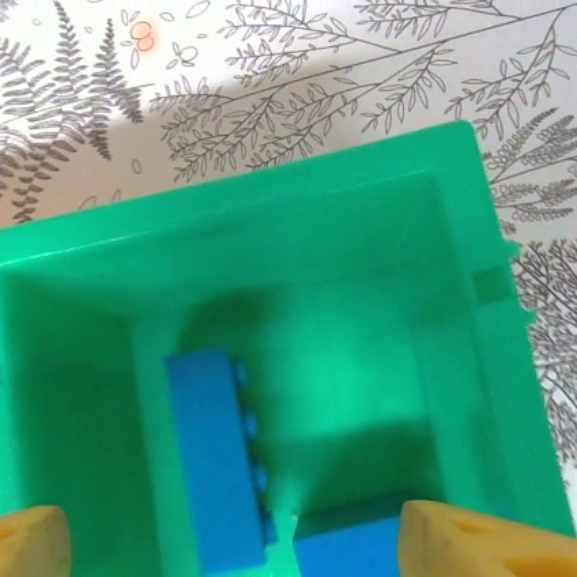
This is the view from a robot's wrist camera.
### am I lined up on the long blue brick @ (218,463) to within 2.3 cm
No.

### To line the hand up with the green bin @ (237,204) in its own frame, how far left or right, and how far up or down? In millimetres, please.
It's 1 mm right and 47 mm up.

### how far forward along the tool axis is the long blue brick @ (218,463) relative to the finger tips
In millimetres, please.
Something like 59 mm.

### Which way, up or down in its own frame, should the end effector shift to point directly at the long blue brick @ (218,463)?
Move the gripper down.

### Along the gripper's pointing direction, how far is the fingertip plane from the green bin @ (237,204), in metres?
That'd be 0.047 m.

